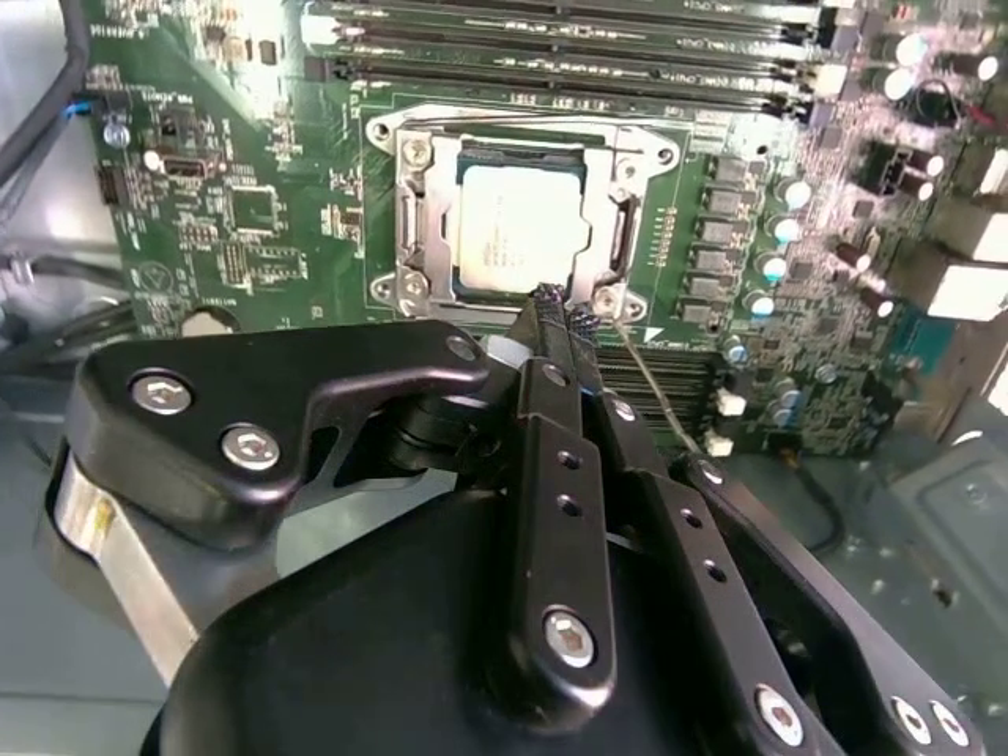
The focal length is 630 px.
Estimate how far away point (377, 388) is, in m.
0.10
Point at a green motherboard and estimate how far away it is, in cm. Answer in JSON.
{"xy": [709, 166], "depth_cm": 20.7}
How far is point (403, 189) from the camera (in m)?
0.21
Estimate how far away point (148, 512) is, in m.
0.07
